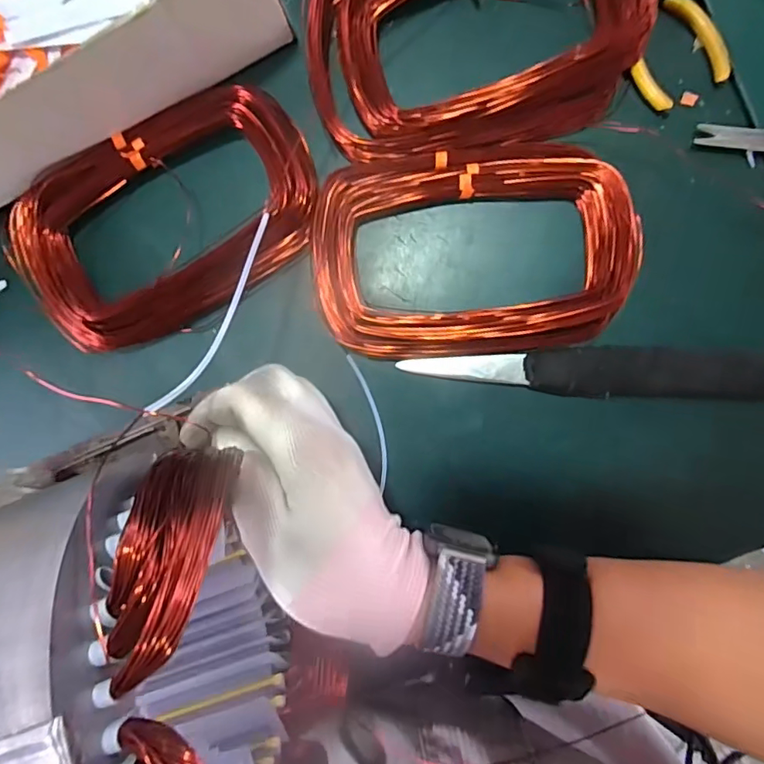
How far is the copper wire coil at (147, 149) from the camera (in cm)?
31.3
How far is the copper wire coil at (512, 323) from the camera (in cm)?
29.3
